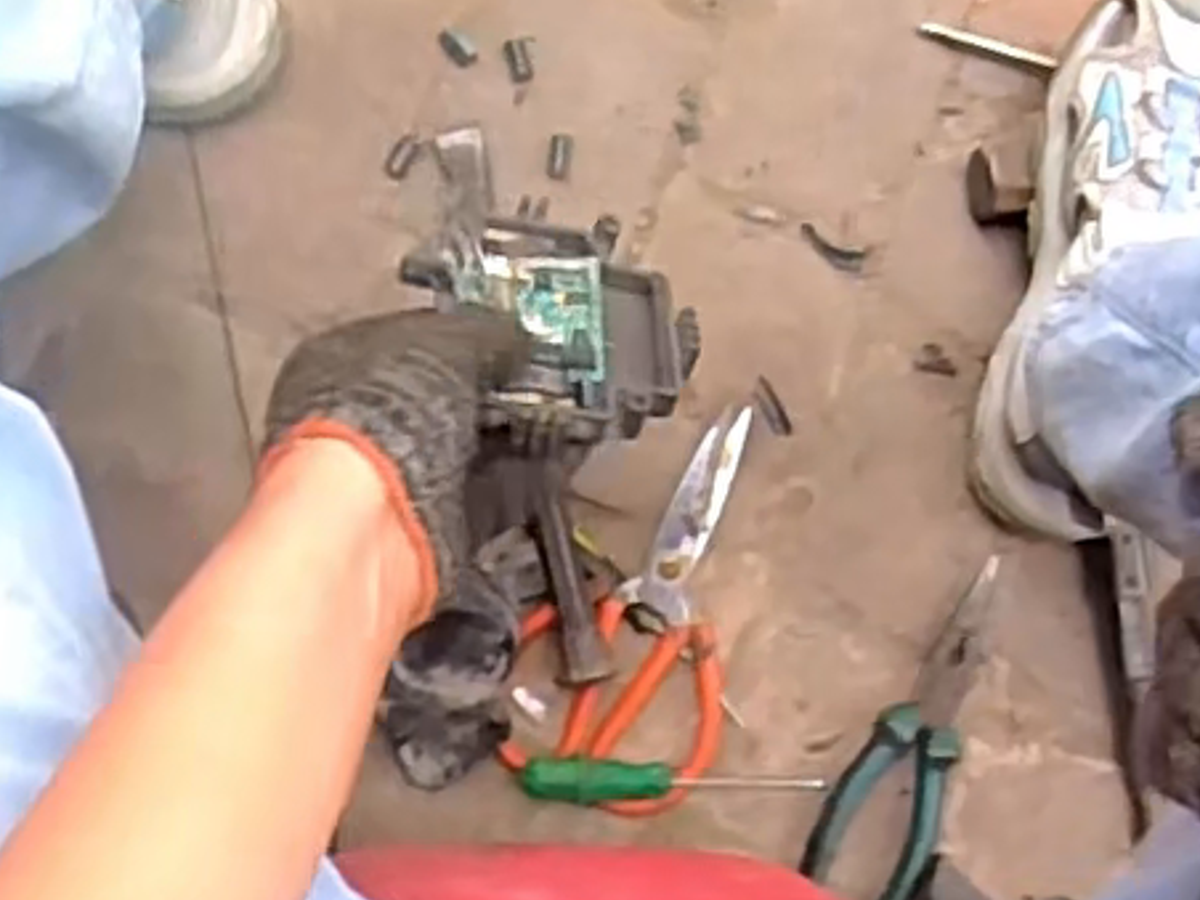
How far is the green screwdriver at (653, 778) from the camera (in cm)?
72.6
